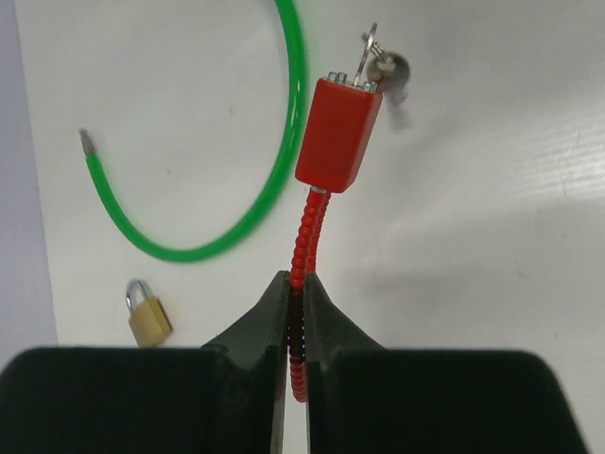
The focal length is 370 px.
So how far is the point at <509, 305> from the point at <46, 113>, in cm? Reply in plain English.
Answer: The direct distance between the point at <509, 305> and the point at <46, 113> works out to 58.6 cm.
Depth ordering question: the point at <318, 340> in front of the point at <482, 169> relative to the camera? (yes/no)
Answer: yes
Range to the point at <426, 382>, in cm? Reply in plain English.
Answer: By my estimate, the point at <426, 382> is 3.3 cm from the camera.
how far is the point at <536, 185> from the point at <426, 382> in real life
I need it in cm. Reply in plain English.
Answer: The actual distance between the point at <426, 382> and the point at <536, 185> is close to 17.5 cm.
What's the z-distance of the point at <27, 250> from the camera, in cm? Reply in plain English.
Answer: Relative to the camera, the point at <27, 250> sits at a depth of 50.4 cm.
